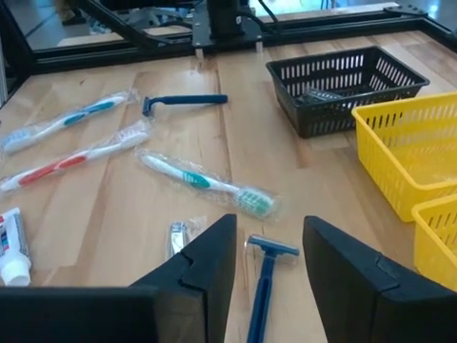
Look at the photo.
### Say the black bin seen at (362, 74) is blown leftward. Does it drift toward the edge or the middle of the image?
the middle

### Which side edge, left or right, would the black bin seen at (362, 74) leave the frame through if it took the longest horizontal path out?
left

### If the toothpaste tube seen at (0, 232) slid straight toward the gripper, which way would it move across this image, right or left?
right

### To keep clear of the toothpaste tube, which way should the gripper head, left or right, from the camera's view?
right

